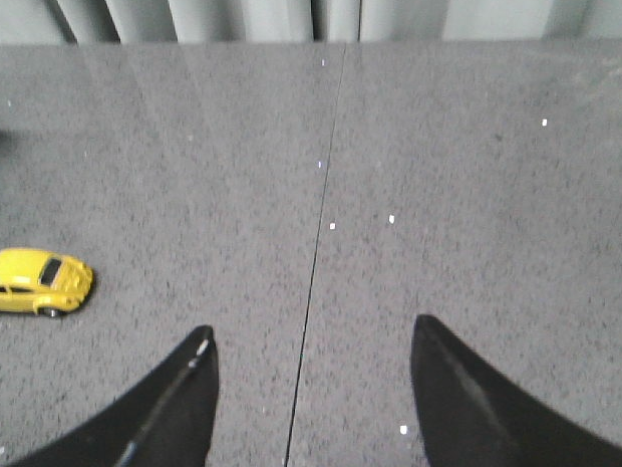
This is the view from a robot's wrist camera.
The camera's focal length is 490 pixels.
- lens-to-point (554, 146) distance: 48.5 cm
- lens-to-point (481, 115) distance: 52.5 cm
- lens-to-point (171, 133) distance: 54.6 cm
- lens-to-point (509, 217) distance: 43.0 cm
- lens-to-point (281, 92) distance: 58.1 cm
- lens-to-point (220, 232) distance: 44.4 cm
